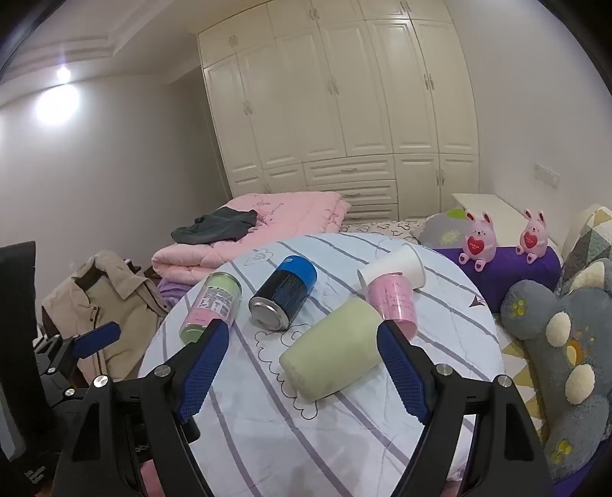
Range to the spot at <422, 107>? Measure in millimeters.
1392 mm
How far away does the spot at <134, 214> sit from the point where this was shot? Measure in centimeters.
210.7 cm
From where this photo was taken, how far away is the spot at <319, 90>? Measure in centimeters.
155.6 cm
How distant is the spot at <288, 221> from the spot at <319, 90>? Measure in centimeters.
126.5 cm
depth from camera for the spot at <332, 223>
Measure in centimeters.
128.9 cm
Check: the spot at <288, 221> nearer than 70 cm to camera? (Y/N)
N
